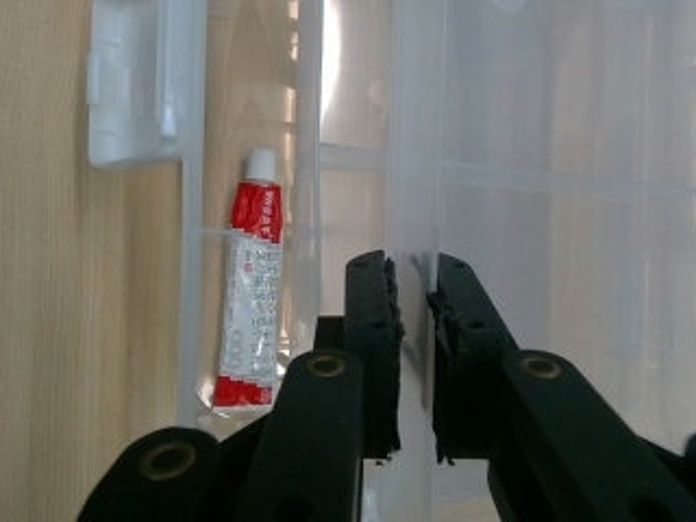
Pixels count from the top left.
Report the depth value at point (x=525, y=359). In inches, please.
2.8
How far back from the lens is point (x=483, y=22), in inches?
6.3
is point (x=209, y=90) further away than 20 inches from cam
no
